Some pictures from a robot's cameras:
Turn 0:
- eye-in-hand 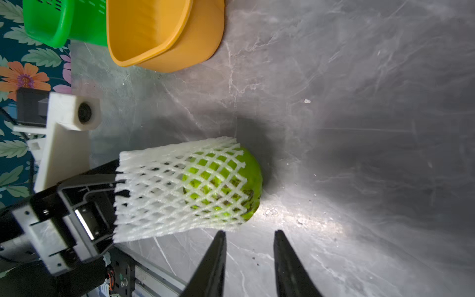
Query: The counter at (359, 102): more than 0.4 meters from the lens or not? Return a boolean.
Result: False
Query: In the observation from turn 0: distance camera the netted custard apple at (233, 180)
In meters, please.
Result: 0.135 meters.
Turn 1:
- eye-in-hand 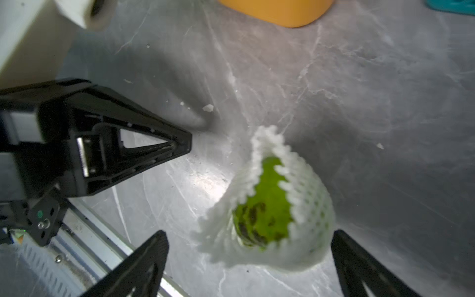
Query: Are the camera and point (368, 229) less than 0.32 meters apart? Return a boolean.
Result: True
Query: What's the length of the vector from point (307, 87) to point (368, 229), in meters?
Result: 0.137 meters.
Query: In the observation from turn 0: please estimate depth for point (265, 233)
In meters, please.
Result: 0.185 meters.
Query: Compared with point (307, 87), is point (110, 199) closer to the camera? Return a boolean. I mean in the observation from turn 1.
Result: False
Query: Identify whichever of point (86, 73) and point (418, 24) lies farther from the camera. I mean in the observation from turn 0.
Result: Point (86, 73).
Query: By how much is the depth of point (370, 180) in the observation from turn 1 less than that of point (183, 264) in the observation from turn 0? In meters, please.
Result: 0.099 meters.
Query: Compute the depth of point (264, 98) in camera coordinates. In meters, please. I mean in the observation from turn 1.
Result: 0.179 meters.
